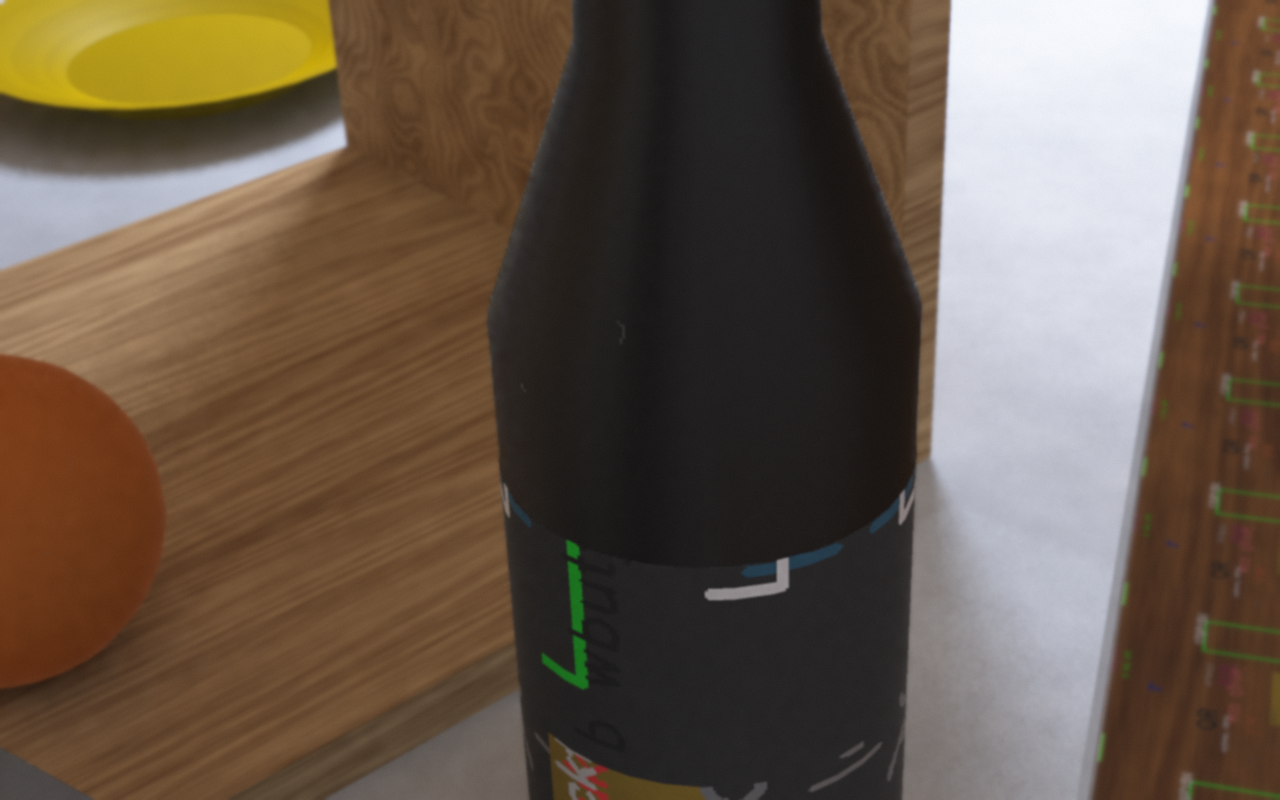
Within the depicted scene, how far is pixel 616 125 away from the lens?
0.25m

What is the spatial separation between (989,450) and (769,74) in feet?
0.86

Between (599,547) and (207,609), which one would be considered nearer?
(599,547)

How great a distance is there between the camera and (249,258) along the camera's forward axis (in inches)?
22.29

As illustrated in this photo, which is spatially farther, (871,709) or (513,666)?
(513,666)

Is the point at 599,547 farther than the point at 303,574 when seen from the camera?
No

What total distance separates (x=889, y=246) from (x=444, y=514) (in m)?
0.21

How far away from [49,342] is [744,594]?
12.50 inches

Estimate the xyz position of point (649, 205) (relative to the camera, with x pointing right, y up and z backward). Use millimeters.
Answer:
(1, 24, -245)

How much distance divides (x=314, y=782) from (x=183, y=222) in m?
0.24

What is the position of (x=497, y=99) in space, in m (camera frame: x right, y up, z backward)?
(-0.040, 0.084, -0.554)

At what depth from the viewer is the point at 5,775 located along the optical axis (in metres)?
0.28

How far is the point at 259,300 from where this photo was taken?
1.787 ft

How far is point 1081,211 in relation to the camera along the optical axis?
1.972 ft

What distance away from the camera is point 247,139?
2.198 feet

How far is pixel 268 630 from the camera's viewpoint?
1.377ft

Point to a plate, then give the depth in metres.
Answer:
(161, 53), 0.729 metres

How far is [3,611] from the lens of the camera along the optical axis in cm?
37.2
